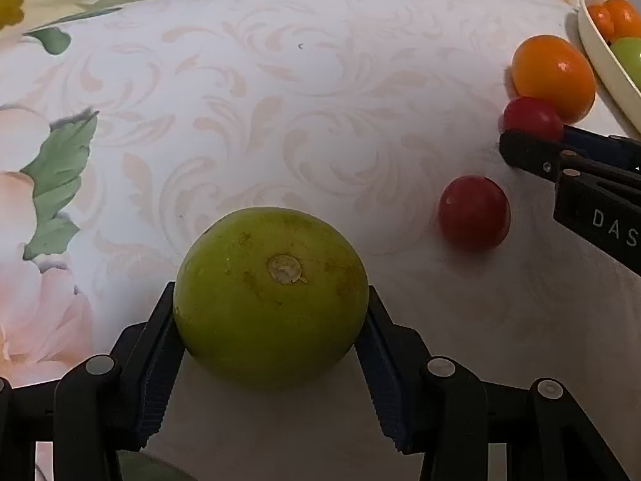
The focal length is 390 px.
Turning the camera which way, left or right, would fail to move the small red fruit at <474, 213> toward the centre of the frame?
Left

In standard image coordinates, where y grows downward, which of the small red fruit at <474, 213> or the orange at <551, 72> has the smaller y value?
The orange

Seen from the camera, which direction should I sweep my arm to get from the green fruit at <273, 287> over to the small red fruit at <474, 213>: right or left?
Right

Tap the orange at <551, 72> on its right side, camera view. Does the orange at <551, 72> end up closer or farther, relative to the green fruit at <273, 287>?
Closer

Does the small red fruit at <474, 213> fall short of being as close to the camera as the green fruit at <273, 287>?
Yes

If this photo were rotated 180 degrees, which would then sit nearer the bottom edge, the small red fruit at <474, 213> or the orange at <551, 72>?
The orange

